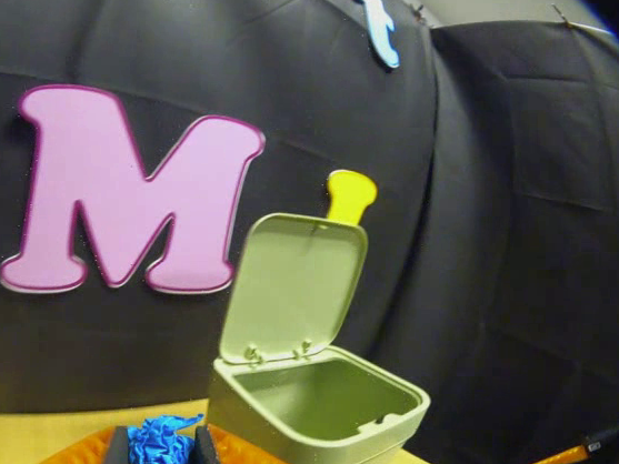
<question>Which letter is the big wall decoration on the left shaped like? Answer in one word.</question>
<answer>M</answer>
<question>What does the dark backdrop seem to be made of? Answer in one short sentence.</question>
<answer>It seems to be made of black fabric.</answer>
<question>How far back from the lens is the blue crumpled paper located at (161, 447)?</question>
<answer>about 10.4 cm</answer>
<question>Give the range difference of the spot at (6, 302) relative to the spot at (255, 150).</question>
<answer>about -22.7 cm</answer>
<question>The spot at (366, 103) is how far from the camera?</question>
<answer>about 75.2 cm</answer>
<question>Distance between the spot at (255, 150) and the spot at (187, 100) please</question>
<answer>about 13.9 cm</answer>
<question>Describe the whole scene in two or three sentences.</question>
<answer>A pale green bin with its hinged lid standing open sits on a light yellowish-tan surface, and a crumpled blue item is held in the gripper at the bottom of the view. Behind them hangs a dark cloth backdrop decorated with a large pink letter and parts of yellow and light blue shapes.</answer>
